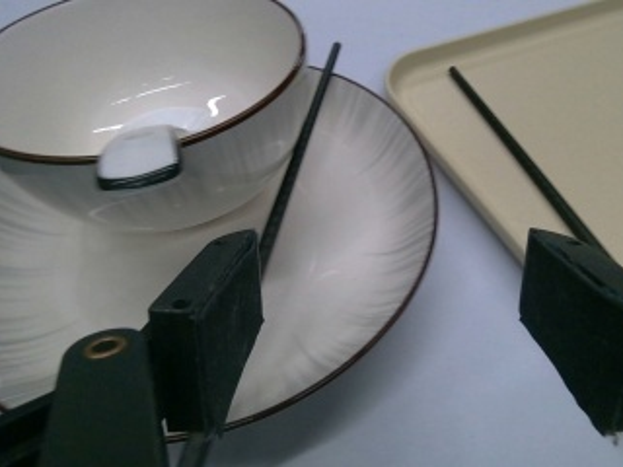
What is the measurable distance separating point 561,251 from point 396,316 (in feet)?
0.190

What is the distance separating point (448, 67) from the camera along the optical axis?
0.252 m

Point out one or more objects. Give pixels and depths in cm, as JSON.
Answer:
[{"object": "spoon", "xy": [137, 154], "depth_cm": 9.6}]

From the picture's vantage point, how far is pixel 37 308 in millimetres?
166

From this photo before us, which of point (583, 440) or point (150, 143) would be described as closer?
point (150, 143)

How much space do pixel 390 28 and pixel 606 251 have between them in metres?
0.205

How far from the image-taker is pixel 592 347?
7.0 cm

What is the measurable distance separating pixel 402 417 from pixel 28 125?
16.8 centimetres

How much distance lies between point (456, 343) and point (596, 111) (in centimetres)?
16.5

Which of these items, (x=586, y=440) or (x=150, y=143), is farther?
(x=586, y=440)

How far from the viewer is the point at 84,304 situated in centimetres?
17.0

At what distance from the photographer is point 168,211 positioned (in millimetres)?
139

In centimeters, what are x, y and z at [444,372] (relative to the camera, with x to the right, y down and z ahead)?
(4.8, 5.0, 14.8)

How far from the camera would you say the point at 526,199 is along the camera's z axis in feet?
0.616

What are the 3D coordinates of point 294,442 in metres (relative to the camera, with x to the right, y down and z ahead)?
(-0.005, 0.069, 0.139)

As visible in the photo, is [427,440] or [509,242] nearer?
[427,440]

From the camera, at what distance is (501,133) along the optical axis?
0.212m

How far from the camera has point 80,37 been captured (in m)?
0.179
